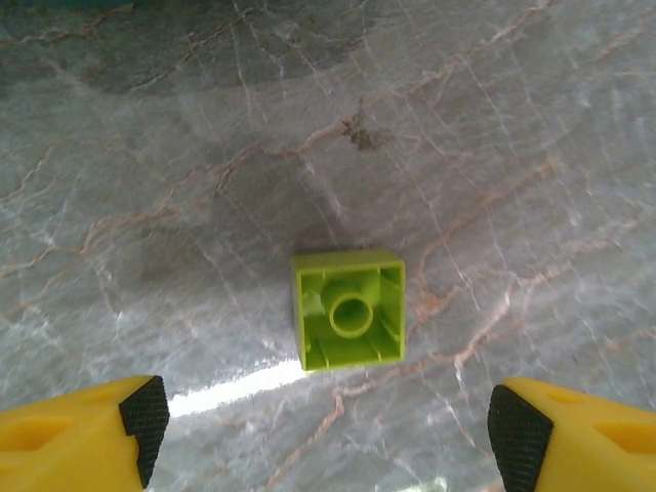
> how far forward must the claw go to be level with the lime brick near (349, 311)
3.5cm
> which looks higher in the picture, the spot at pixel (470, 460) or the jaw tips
the jaw tips
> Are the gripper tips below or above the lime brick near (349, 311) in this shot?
below
